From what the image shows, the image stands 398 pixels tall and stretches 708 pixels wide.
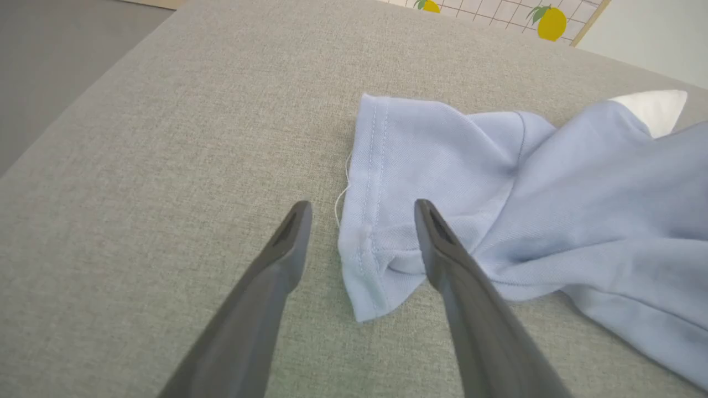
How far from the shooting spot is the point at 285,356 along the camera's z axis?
12.7 cm

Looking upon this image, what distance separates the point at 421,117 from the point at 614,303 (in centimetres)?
15.0

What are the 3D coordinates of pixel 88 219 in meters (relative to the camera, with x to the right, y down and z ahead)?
(-0.155, 0.017, 0.153)

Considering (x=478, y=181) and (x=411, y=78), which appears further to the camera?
(x=411, y=78)

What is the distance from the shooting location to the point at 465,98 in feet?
0.74

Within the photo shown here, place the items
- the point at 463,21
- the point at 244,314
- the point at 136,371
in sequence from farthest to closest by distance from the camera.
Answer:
the point at 463,21 → the point at 136,371 → the point at 244,314

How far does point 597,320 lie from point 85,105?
1.230 ft

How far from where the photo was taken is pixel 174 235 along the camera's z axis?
150 mm

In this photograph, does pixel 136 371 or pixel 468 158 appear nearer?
pixel 136 371

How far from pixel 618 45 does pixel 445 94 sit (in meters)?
1.18

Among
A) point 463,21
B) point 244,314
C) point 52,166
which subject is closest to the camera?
point 244,314

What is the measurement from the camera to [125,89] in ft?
0.69

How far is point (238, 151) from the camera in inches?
7.09

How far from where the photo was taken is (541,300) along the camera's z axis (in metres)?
0.15

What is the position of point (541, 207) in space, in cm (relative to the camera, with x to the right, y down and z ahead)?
(10.7, 1.0, 15.0)

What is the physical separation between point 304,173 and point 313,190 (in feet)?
0.05

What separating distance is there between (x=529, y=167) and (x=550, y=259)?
2.30 inches

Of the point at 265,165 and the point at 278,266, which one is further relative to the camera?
the point at 265,165

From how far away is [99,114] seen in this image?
19.6 cm

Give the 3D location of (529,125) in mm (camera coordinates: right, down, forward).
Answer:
(124, -45, 187)

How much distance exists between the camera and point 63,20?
2.697 feet

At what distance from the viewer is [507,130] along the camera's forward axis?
0.18 meters

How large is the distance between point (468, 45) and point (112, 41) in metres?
1.05
